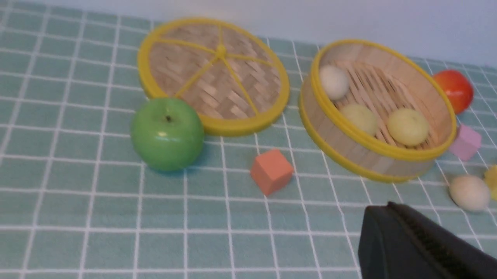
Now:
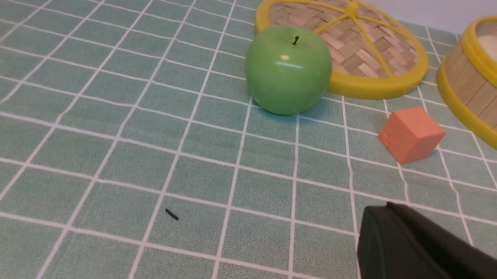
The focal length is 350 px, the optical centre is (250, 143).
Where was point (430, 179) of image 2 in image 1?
[286, 203]
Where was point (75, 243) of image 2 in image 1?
out of view
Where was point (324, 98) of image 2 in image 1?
[206, 142]
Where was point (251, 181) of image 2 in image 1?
[151, 241]
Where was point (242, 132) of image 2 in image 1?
[139, 195]
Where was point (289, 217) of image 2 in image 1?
[182, 267]
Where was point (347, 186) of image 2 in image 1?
[226, 228]
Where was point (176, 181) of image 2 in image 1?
[90, 257]
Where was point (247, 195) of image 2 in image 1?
[149, 256]
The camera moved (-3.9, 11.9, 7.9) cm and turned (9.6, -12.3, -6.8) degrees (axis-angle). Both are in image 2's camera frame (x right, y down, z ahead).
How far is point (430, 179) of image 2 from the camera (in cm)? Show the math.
In image 1: (286, 203)
Lens distortion: small
With the camera's turn undone = (286, 203) rotated by (-9.6, 12.3, 6.8) degrees = (357, 279)
Disparity in y = 279 - 179 = 100 px
Pixels from centre = 279 - 143 = 136 px
Depth = (focal length · move down - pixels from centre · move ahead) / disparity = (350 · 11.9 - 136 · 7.9) / 100 = (4165 - 1074.4) / 100 = 3090.6 / 100 = 30.9 cm
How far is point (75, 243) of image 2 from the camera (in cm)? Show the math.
In image 1: out of view, so can't triangulate
Estimated depth ≈ 20.8 cm
